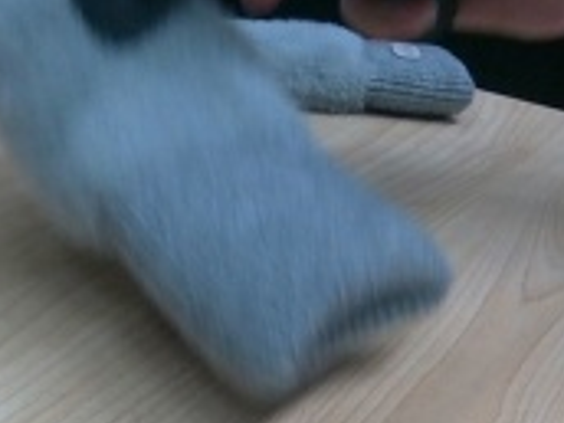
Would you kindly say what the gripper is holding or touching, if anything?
It seems to be touching the blurry, fuzzy grey-blue item in front, where a dark shape meets it at the top left, though the contact isn't clear.
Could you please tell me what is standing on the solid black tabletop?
The tabletop isn't black; it is pale and wood-grained, with fuzzy grey-blue knitted items on it.
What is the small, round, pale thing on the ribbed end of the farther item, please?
It looks like a button.
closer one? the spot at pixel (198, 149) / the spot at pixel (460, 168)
spot at pixel (198, 149)
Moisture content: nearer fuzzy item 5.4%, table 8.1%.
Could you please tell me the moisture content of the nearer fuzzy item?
The nearer fuzzy item has a moisture content of 5.4%.
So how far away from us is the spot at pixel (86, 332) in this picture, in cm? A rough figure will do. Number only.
21
